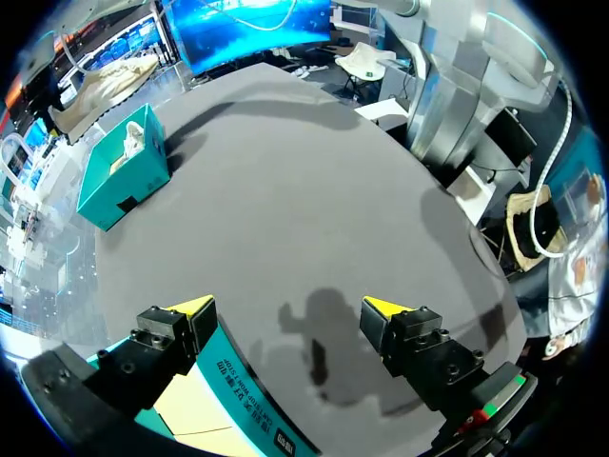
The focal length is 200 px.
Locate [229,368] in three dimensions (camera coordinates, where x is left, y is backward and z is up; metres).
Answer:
(0.104, -0.240, -0.215)

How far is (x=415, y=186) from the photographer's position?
1.422 ft

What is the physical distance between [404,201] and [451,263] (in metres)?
0.18

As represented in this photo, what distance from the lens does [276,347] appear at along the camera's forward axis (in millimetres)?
308

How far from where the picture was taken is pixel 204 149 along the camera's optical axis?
51.9cm

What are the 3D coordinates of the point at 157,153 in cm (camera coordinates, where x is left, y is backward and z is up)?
(39.8, -44.0, 21.0)

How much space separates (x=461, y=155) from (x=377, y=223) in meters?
0.65

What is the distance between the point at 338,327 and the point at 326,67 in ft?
10.62

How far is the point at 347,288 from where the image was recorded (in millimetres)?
347

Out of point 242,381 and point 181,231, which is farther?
point 181,231

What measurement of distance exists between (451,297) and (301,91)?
79.0 centimetres

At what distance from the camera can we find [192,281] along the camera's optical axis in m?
0.36

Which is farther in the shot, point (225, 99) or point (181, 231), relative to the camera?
point (225, 99)

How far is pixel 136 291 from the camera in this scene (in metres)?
0.35

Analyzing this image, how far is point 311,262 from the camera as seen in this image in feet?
1.22

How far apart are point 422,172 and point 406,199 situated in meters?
0.12

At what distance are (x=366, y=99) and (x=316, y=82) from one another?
0.68 metres

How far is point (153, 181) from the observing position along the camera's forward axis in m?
0.44

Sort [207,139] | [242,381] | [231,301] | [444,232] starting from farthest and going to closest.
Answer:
1. [207,139]
2. [444,232]
3. [231,301]
4. [242,381]

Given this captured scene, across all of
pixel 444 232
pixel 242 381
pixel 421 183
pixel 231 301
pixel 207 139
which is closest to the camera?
pixel 242 381

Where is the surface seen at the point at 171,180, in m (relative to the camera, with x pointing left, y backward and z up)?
(0.357, -0.478, 0.134)

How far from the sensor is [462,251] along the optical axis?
0.36 metres
